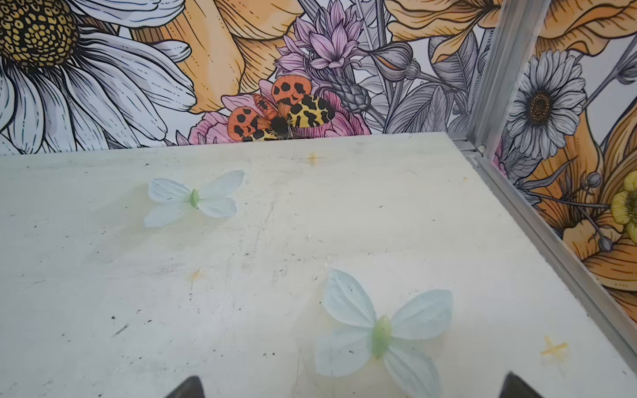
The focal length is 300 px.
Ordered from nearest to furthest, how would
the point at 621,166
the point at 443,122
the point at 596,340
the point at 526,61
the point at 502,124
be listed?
the point at 596,340, the point at 621,166, the point at 526,61, the point at 502,124, the point at 443,122

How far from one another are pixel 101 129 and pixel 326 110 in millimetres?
305

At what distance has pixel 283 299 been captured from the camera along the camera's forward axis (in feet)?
0.772

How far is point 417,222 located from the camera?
293 millimetres

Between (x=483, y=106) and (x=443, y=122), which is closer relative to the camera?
(x=483, y=106)

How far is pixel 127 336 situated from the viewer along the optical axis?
22.2 centimetres

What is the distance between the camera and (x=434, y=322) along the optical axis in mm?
210

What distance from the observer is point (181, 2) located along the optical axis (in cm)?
36.8

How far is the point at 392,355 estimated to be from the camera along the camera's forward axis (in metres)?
0.195

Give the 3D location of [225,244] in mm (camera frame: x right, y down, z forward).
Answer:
(-84, 41, 285)

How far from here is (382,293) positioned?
233mm

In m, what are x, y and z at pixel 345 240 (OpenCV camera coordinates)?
(0.027, 0.039, 0.279)

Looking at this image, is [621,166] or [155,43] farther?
[155,43]

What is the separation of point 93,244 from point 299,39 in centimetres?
30.4

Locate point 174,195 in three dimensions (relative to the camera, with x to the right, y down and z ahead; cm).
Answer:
(-15.4, -0.2, 34.5)

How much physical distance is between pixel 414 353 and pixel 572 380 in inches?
4.14

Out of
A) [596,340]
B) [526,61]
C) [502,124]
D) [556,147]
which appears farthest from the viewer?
[502,124]

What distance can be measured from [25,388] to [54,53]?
0.349 m

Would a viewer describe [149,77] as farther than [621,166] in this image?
Yes

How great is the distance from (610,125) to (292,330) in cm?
34.9

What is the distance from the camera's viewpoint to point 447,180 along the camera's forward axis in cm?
34.3

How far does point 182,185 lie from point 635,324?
0.483 metres

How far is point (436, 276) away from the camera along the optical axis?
9.51 inches
